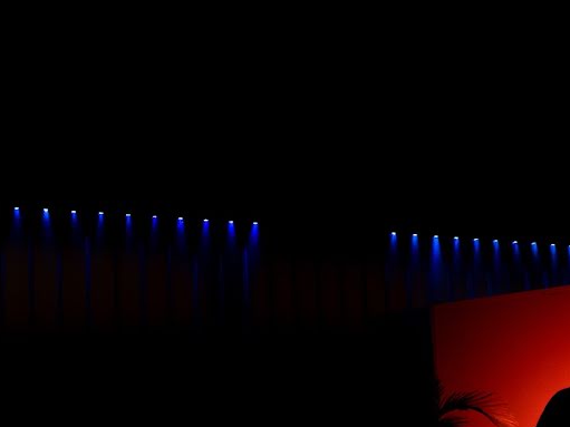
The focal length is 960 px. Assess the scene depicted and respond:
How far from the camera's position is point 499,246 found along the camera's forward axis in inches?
449

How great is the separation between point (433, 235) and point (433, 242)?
0.26 feet

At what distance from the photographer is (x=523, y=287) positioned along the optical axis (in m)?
11.5

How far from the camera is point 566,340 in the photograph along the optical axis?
8.51m

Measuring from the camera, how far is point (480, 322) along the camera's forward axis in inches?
362

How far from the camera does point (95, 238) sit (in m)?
9.81

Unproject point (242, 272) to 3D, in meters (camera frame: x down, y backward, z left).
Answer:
(0.64, -10.34, 0.45)

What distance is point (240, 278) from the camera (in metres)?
10.3

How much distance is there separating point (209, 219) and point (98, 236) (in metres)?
1.17

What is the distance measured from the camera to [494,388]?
8936mm

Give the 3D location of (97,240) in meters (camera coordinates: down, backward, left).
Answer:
(0.27, -9.82, 1.88)

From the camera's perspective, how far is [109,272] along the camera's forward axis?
385 inches

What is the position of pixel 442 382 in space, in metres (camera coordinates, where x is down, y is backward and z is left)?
(1.69, -9.41, -1.57)

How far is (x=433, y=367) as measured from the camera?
9549 mm
